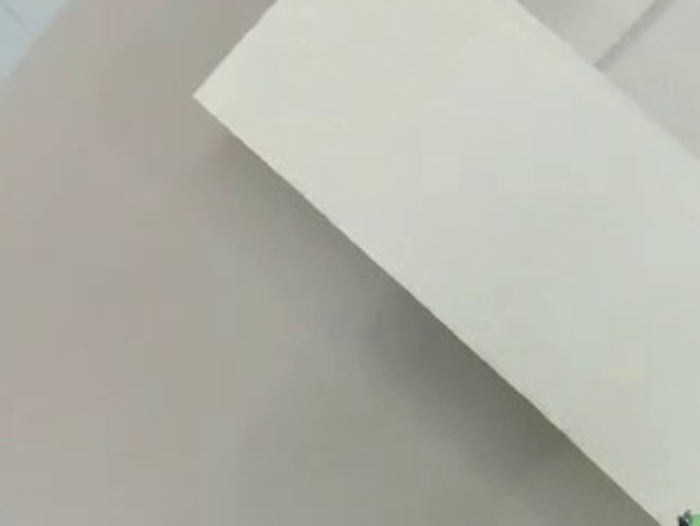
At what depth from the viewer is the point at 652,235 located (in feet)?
1.145

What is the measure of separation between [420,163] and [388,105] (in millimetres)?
30

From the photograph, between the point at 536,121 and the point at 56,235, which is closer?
the point at 536,121

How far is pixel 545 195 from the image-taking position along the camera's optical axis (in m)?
0.355

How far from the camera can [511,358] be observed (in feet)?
1.147

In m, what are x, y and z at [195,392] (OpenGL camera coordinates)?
(-0.095, -0.079, -0.504)

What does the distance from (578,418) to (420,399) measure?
14.3 cm

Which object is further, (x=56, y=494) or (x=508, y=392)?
(x=56, y=494)

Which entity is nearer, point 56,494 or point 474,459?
point 474,459

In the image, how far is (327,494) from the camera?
0.489 metres

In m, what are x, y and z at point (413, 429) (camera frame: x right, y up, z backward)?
(0.036, -0.096, -0.477)

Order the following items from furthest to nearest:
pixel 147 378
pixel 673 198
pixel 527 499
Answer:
1. pixel 147 378
2. pixel 527 499
3. pixel 673 198

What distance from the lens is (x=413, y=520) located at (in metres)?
0.479

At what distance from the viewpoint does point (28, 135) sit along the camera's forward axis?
523mm

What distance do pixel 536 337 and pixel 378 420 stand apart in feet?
0.516

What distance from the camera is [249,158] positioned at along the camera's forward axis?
1.616 ft

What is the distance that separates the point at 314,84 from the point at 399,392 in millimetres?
194

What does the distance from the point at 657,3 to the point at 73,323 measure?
0.405 meters

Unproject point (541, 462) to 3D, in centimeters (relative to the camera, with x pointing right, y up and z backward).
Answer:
(10.9, -11.3, -46.2)

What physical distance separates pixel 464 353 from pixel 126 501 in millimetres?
240

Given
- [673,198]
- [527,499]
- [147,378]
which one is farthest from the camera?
[147,378]

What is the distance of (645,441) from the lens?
1.122ft

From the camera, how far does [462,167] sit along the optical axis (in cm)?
36.0
